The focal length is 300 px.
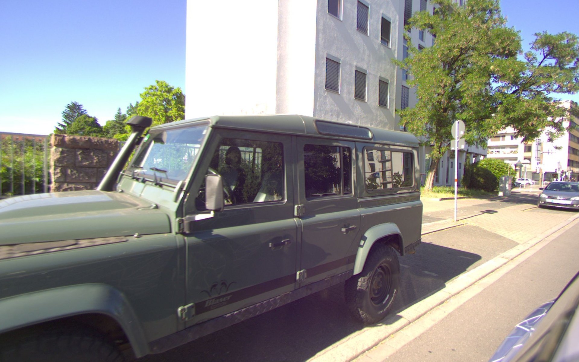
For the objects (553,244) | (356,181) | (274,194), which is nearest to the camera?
(356,181)

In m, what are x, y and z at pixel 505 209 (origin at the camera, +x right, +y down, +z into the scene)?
(9.76, 1.35, 13.29)

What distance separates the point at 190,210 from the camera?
3.24 metres

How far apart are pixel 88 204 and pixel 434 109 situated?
18.4 metres

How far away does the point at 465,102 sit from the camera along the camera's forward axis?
52.3 ft

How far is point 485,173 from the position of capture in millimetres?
24291

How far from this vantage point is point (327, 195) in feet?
8.39

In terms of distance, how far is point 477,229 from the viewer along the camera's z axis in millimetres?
8439

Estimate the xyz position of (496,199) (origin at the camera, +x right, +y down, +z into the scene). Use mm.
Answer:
(13069, 1316, 18526)

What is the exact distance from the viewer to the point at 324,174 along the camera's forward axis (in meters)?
3.06

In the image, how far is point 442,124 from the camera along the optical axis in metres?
17.9

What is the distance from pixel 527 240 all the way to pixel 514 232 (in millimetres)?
1005

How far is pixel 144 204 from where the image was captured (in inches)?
77.4

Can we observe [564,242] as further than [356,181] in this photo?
Yes

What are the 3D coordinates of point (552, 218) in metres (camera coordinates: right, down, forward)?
(10.24, 1.50, 11.50)

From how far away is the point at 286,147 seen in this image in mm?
2299

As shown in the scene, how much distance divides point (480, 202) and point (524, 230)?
25.8 feet

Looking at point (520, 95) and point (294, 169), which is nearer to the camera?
point (294, 169)

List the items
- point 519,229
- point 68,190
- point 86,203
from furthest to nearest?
point 519,229 → point 68,190 → point 86,203

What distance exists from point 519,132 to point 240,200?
16160 mm

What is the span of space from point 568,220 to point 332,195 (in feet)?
43.2

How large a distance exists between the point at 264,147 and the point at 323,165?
85 cm
